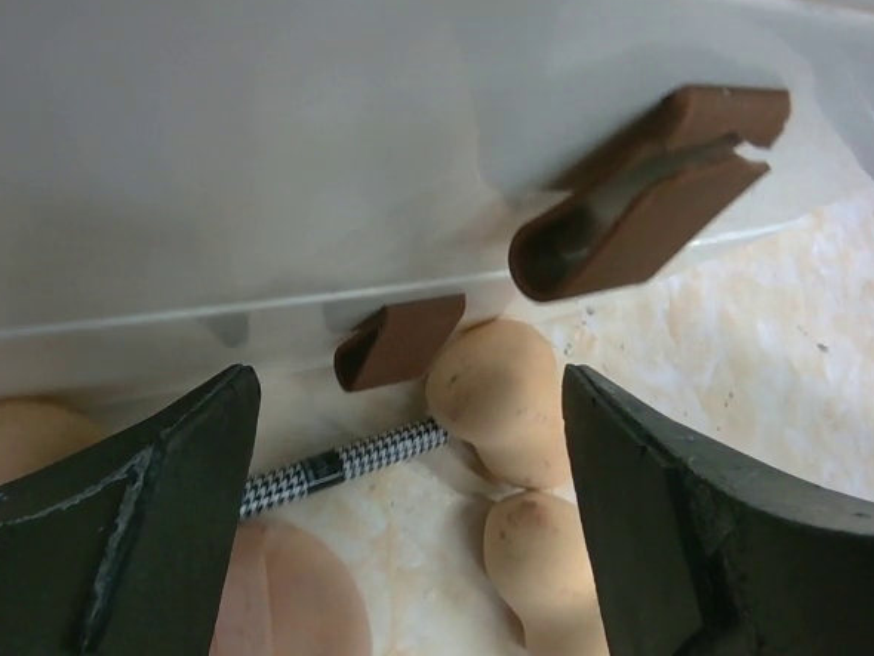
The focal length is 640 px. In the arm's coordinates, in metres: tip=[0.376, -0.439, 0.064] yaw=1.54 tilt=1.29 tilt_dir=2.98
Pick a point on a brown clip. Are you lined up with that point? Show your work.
Brown clip: pixel (385, 356)
Going straight down, the gripper lands at: (407, 383)
Gap right in the picture ≈ -0.004 m
Gap up in the picture ≈ 0.008 m
Picture right, in the arm's axes = (cos(yaw), sin(yaw)) = (cos(1.54), sin(1.54)) = (0.031, 1.000)
Picture up, in the arm's axes = (-sin(yaw), cos(yaw)) = (-1.000, 0.031)
Move = gap right × picture right + gap up × picture up = -0.004 × (0.031, 1.000) + 0.008 × (-1.000, 0.031) = (-0.008, -0.004) m
Target = tip + move = (0.376, -0.439) + (-0.008, -0.004) = (0.368, -0.443) m
Distance to move = √((-0.008)² + (-0.004)²) = 0.009 m
Lined up (within 0.02 m)? 0.009 < 0.02, so yes
